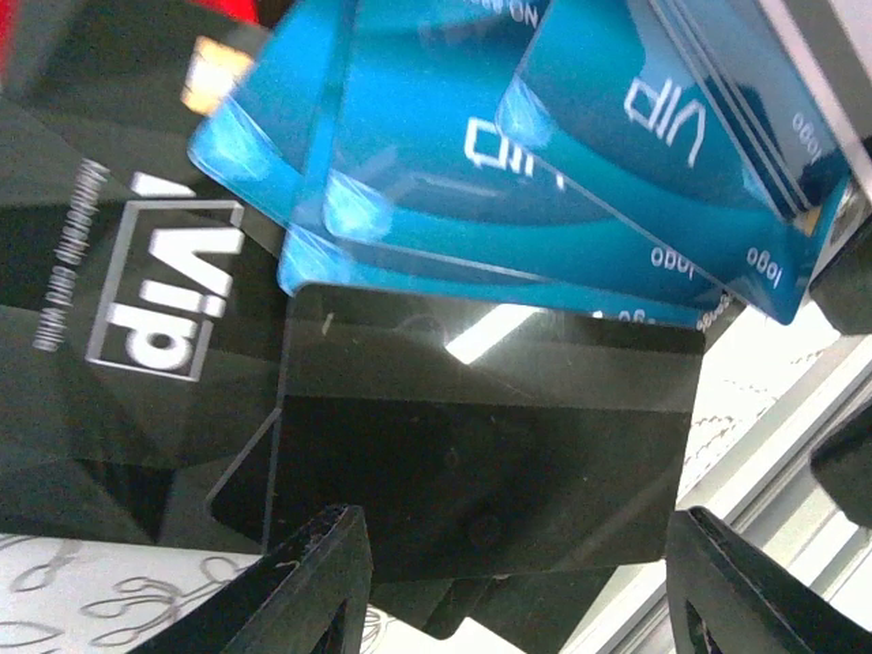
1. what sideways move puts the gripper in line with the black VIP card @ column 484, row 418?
7 mm to the left
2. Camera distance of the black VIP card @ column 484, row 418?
112 mm
